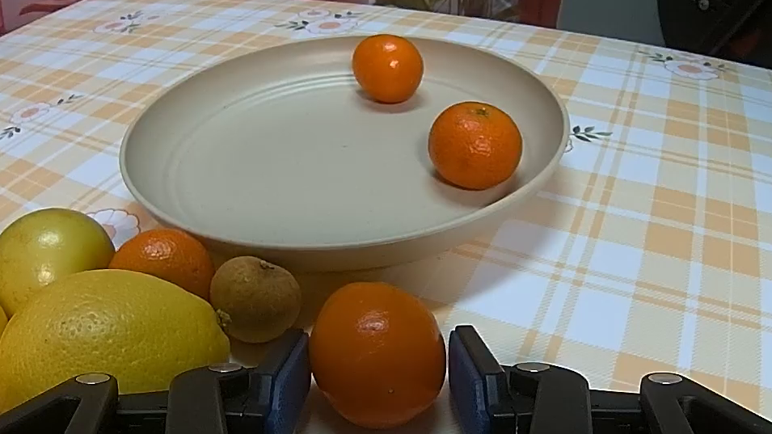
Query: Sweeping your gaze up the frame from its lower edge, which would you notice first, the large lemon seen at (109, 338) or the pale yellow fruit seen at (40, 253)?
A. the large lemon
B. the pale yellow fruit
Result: A
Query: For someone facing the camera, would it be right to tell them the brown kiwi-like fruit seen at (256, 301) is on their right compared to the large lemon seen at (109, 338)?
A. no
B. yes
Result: A
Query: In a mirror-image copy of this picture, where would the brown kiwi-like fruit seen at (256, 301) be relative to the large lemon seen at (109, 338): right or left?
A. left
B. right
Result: A
